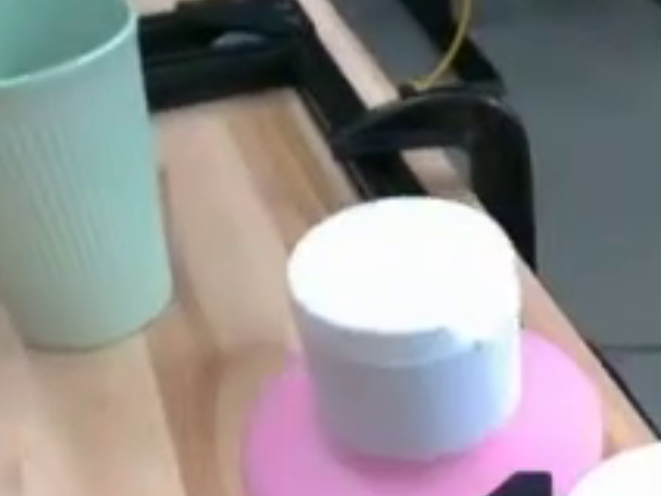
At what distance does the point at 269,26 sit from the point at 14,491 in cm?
28.9

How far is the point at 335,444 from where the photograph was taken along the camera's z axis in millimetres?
134

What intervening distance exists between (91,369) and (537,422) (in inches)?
10.62

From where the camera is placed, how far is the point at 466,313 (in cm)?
11.8

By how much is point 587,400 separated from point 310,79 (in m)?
0.398

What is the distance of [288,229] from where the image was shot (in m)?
0.432

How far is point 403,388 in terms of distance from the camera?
0.122 m

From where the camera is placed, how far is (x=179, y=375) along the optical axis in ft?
1.201

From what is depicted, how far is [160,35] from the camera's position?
55.8 cm

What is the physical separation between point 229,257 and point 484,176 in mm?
110

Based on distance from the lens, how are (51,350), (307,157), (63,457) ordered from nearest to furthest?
(63,457)
(51,350)
(307,157)

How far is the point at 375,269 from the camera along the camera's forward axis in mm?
125

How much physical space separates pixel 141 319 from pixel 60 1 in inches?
4.33

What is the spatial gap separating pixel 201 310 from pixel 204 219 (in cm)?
6.2

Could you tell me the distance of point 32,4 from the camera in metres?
0.378

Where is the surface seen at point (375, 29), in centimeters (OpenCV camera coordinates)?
(12.8, -55.0, 266.5)

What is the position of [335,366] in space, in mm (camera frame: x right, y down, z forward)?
(1, 14, 125)

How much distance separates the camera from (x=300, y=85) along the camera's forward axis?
1.727 feet

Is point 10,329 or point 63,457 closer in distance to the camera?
point 63,457

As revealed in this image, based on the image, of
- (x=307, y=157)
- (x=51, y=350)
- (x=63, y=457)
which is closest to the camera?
(x=63, y=457)

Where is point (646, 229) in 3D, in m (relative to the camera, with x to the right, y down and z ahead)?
(0.595, -0.039, 1.850)
